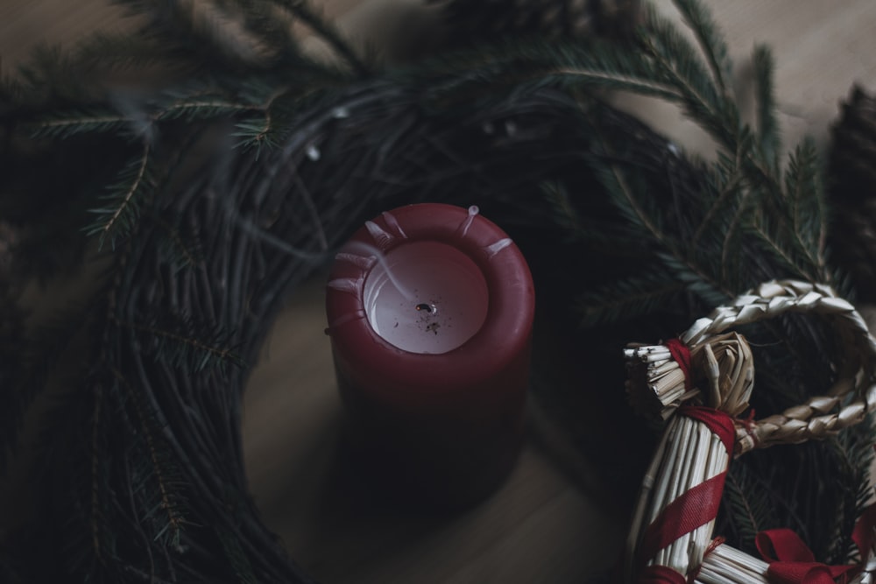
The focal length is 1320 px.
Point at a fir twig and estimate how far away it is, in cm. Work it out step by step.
Pixel: (124, 200)
Endpoints: (100, 246), (151, 147)
Size in the image = sqrt((151 - 100)**2 + (246 - 147)**2) = 111 px
Actual size ~ 3.8 cm
Distance from the camera = focal length * actual size / size in the image = 1320 * 3.8 / 111 = 45.2 cm
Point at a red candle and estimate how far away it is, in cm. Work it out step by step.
Pixel: (434, 348)
Endpoints: (420, 206), (447, 503)
Size in the image = sqrt((447 - 420)**2 + (503 - 206)**2) = 298 px
Actual size ~ 9.9 cm
Distance from the camera = focal length * actual size / size in the image = 1320 * 9.9 / 298 = 43.9 cm
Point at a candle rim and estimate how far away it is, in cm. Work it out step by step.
Pixel: (475, 348)
Endpoints: (336, 355), (524, 259)
Size in the image = sqrt((524 - 336)**2 + (355 - 259)**2) = 211 px
Actual size ~ 6.8 cm
Distance from the camera = focal length * actual size / size in the image = 1320 * 6.8 / 211 = 42.5 cm
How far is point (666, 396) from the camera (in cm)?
40.7
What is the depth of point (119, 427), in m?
0.463
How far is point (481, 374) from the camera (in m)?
0.418
